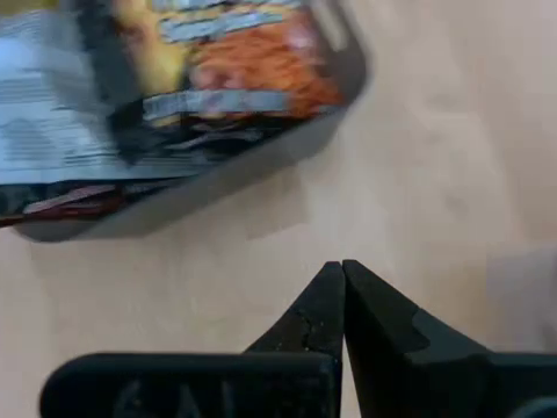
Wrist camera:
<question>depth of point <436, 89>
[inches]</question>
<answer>10.6 inches.</answer>
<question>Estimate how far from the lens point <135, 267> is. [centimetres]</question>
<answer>25.8 centimetres.</answer>
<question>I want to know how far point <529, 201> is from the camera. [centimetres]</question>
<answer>25.3 centimetres.</answer>
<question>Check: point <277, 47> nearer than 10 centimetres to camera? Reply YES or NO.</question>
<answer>NO.</answer>
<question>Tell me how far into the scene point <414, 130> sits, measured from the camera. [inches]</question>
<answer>10.4 inches.</answer>
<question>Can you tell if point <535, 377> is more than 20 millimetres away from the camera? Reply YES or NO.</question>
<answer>YES.</answer>
